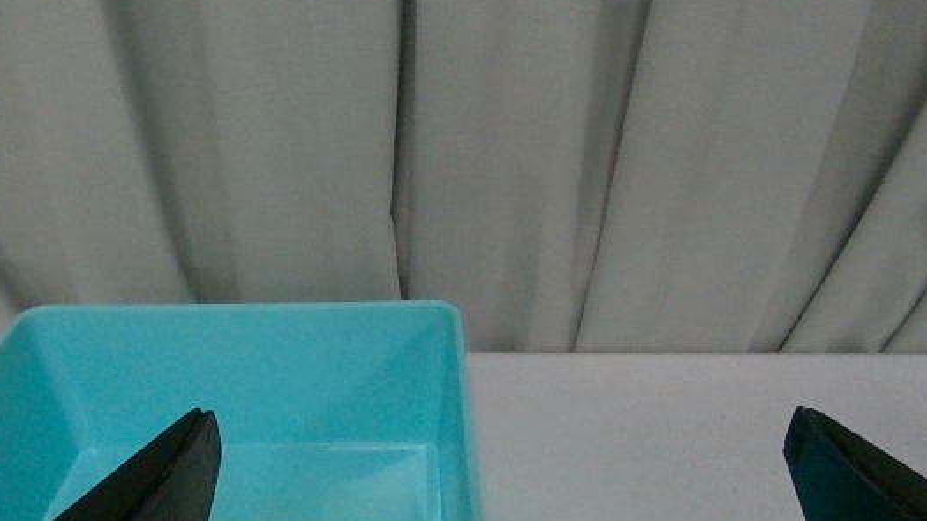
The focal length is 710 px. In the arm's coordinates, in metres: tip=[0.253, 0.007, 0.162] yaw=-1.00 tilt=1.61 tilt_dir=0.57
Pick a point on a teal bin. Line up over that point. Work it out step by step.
Teal bin: pixel (456, 345)
Going straight down, the gripper lands: below the image
Offset right in the image ~ 0.009 m
Offset up in the image ~ 0.223 m
Image right, in the arm's axes = (cos(yaw), sin(yaw)) = (cos(-1.00), sin(-1.00)) = (0.540, -0.841)
Image up, in the arm's axes = (-sin(yaw), cos(yaw)) = (0.841, 0.540)
Move = offset right * image right + offset up * image up = 0.009 * (0.540, -0.841) + 0.223 * (0.841, 0.540) = (0.192, 0.113) m
New position = tip + move = (0.253, 0.007) + (0.192, 0.113) = (0.445, 0.120) m
Length of the move = sqrt(0.192**2 + 0.113**2) = 0.223 m
Already lined up (within 0.02 m)? 0.223 >= 0.02, so no
